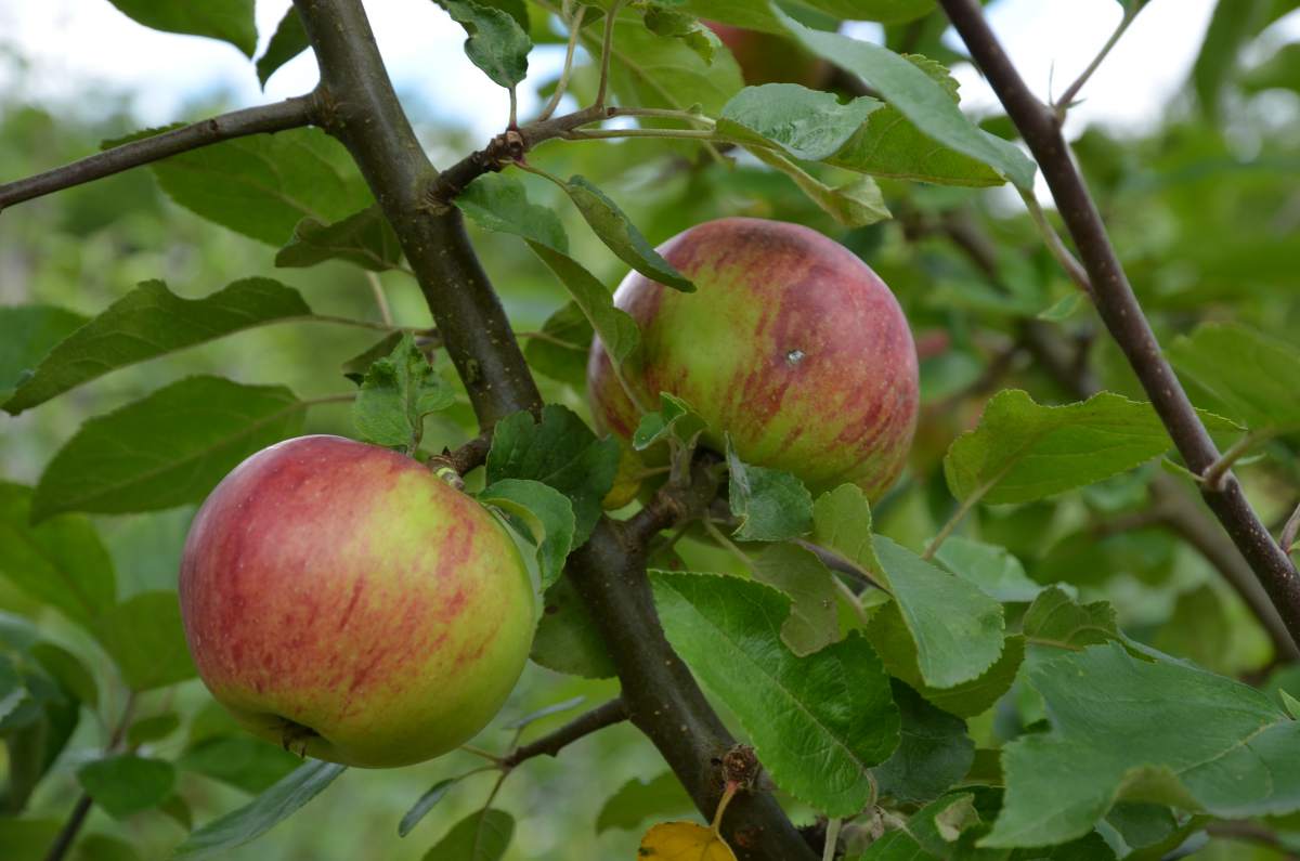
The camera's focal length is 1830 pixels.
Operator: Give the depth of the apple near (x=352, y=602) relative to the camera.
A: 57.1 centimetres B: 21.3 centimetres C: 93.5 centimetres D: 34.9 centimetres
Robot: D
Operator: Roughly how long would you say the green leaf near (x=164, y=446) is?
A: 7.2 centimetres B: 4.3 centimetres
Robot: A
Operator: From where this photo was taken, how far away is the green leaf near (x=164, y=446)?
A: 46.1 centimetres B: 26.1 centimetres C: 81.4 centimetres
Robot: A
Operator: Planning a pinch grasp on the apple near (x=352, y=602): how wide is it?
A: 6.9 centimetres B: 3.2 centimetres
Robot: A
